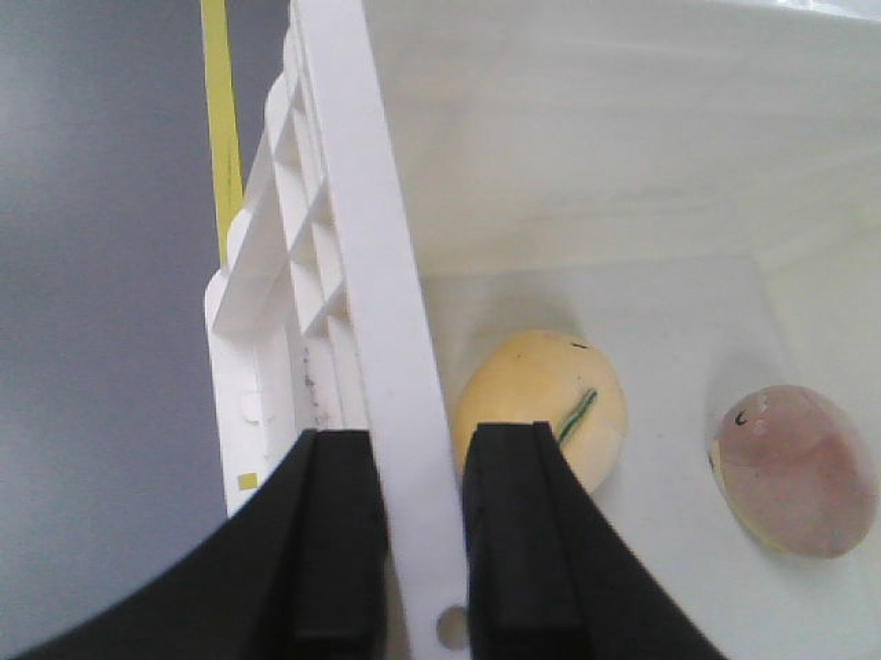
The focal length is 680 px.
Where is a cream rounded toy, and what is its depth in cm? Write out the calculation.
Pixel: (543, 377)
Endpoints: (462, 393), (627, 421)
Size in pixels = √((627 - 462)² + (421 - 393)²) = 167 px
Physical size ≈ 8.2 cm
Depth = focal length × physical size / size in pixels = 680 × 8.2 / 167 = 33.4 cm
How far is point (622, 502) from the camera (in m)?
0.38
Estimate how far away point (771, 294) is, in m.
0.46
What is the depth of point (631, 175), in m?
0.32
